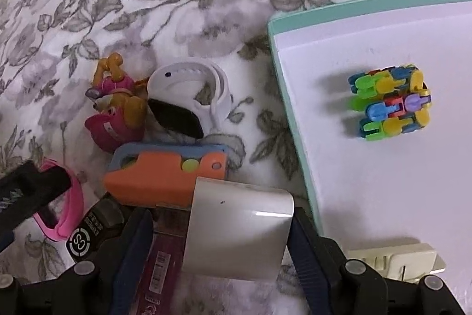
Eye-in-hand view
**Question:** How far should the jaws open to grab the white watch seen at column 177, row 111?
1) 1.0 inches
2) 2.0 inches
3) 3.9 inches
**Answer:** 2

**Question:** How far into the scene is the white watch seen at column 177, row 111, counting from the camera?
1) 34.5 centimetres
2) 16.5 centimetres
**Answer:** 2

